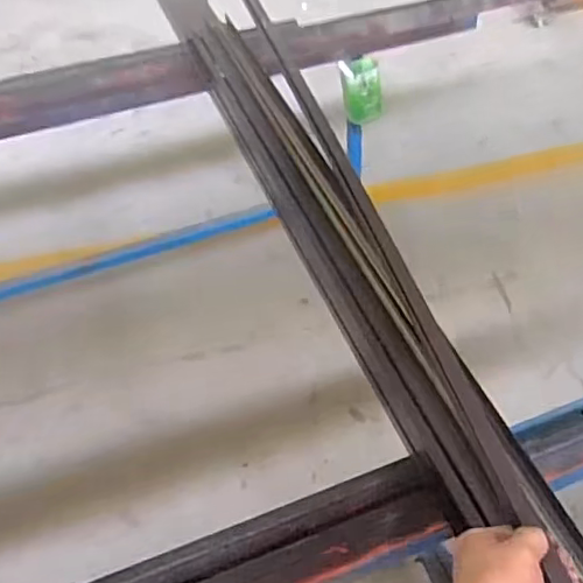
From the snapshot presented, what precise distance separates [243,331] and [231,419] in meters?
0.284

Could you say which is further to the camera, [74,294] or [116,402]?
[74,294]

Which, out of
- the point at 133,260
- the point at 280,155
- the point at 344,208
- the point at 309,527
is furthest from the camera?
the point at 133,260

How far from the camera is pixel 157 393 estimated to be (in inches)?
82.82

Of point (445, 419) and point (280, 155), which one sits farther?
point (280, 155)

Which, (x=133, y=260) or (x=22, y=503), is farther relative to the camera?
(x=133, y=260)

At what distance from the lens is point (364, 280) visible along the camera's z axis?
92.3 centimetres

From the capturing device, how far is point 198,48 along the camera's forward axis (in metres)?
1.417

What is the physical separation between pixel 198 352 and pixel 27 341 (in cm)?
52.9

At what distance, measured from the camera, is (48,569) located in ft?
6.155

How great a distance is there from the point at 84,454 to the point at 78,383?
0.240 metres

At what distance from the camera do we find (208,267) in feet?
7.506

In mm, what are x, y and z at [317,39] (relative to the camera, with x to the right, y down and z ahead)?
(66, -617, 1653)

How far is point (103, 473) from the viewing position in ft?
6.515

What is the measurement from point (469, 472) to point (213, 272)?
1646 millimetres

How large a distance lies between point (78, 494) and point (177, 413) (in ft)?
1.103

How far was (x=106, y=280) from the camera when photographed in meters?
2.333

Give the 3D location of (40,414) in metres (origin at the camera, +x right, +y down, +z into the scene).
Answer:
(-0.716, 0.351, 2.053)

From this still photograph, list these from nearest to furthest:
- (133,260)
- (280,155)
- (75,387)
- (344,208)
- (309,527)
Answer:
(309,527) < (344,208) < (280,155) < (75,387) < (133,260)

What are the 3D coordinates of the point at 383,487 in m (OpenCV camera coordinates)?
(0.105, 0.222, 0.773)

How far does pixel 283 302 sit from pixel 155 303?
43.6cm

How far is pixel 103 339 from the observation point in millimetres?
2238

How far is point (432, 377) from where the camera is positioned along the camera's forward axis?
2.633ft
